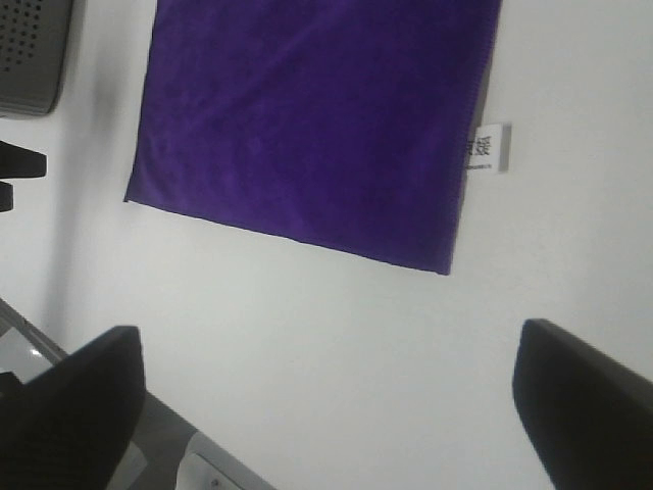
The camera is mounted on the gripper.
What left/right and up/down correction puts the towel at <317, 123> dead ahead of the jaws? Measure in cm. 0.1 cm left, 1.7 cm up
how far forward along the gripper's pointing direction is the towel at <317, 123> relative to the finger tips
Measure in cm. approx. 23.7 cm
